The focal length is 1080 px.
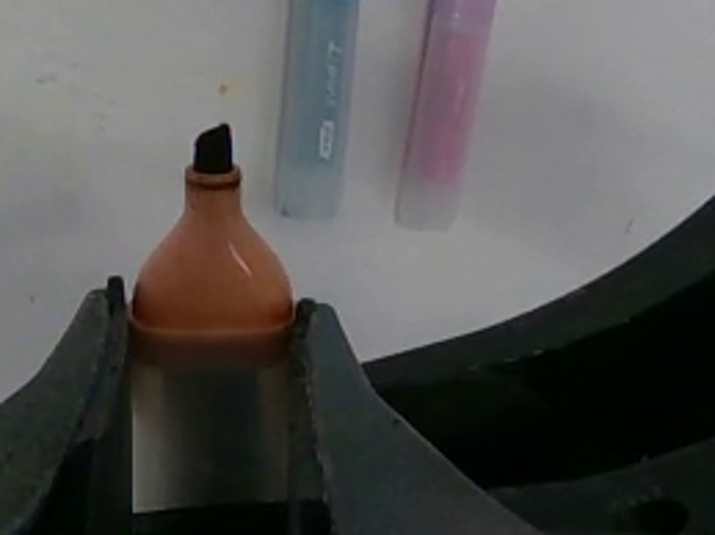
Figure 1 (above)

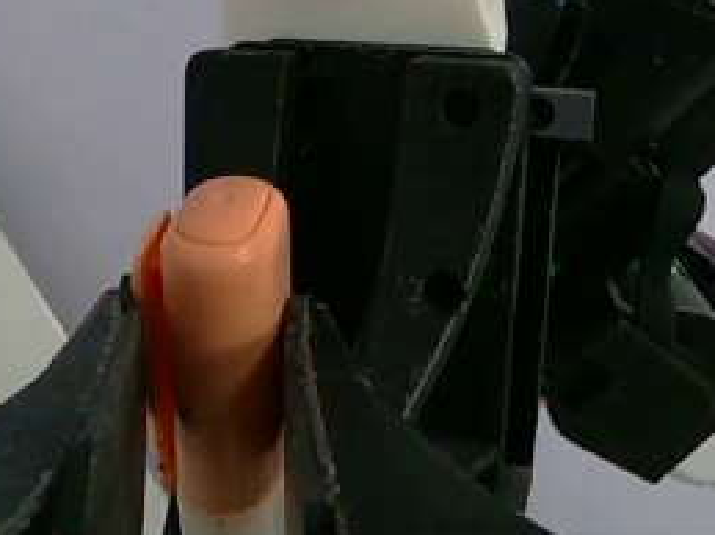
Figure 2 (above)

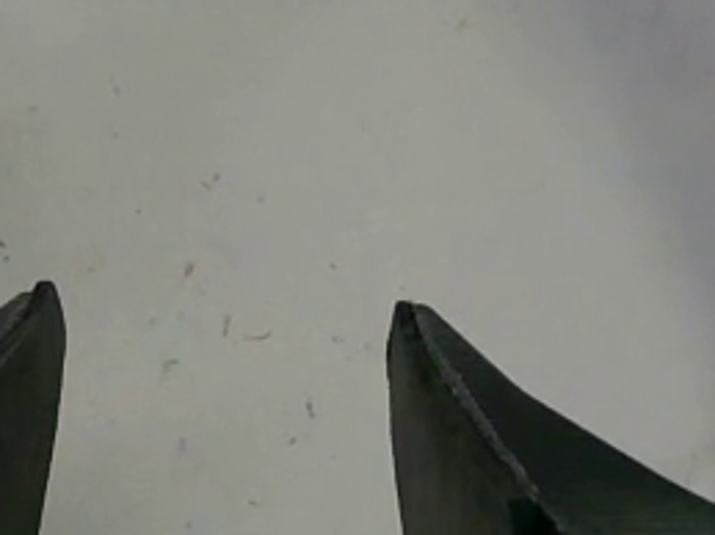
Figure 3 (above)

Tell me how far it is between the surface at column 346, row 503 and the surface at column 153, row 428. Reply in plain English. About 9.7 centimeters apart.
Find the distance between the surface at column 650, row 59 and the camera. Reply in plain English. The surface at column 650, row 59 sits about 66.4 centimeters away.
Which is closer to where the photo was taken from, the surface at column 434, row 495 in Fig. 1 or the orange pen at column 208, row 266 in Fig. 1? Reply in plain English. The surface at column 434, row 495 in Fig. 1 is closer to the camera.
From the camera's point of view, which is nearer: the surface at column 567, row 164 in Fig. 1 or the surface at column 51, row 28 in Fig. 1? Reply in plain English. The surface at column 51, row 28 in Fig. 1 is closer to the camera.
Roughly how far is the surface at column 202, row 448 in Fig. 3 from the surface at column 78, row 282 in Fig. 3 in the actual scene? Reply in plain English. I get 8.0 centimeters.
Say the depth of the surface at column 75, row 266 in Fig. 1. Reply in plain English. That's 32.6 centimeters.
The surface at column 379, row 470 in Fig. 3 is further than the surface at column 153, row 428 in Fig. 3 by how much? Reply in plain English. 6.8 centimeters more distance.
